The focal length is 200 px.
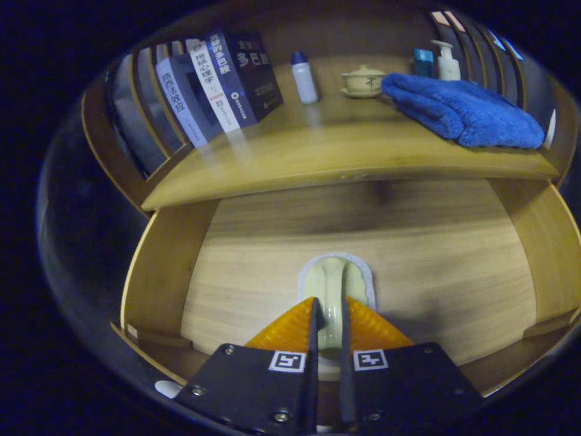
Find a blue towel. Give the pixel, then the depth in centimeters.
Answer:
[466,112], 8.8 centimeters

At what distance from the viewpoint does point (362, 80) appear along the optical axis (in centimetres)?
23.0

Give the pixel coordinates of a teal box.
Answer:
[423,62]

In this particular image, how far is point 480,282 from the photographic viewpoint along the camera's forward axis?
13.2cm

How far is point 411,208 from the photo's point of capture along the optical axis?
234mm

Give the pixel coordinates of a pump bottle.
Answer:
[446, 60]

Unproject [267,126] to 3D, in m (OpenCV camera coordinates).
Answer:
(-0.041, -0.155, 0.268)

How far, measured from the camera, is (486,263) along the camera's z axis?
0.464 feet

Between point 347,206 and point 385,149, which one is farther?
point 347,206

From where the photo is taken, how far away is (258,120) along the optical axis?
0.298 meters

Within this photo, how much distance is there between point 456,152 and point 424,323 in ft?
0.642

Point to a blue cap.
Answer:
(299, 58)

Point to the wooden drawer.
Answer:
(169, 266)

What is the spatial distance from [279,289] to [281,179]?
0.147 metres

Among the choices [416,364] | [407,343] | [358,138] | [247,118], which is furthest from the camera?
[247,118]

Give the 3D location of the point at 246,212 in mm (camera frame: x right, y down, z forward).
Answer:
(-76, -10, 331)

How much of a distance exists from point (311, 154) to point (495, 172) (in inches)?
6.70

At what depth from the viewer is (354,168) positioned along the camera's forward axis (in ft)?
0.457

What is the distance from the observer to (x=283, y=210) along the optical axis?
30.6cm

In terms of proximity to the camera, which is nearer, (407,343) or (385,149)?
(407,343)

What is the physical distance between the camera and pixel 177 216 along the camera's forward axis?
26.3cm

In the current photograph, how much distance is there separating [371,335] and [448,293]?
0.142m

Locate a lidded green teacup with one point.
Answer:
[363, 80]
